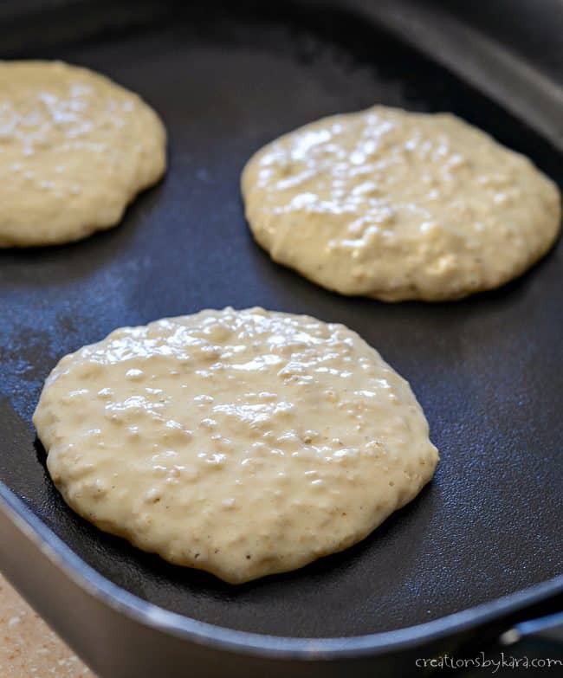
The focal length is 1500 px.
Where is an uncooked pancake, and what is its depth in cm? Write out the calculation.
Pixel: (235, 440)
Edge pixels: (37, 429), (436, 450)
Apparent span = √((436 − 37)² + (450 − 429)²) = 400 px
True span ≈ 11.3 cm
Depth = focal length × true span / apparent span = 1500 × 11.3 / 400 = 42.4 cm
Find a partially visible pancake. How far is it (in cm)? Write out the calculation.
Pixel: (400, 205)
Edge pixels: (244, 192), (559, 221)
Apparent span = √((559 − 244)² + (221 − 192)²) = 316 px
True span ≈ 10.8 cm
Depth = focal length × true span / apparent span = 1500 × 10.8 / 316 = 51.3 cm
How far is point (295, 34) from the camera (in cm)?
59.4
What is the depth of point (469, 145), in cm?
54.1
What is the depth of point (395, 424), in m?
0.43
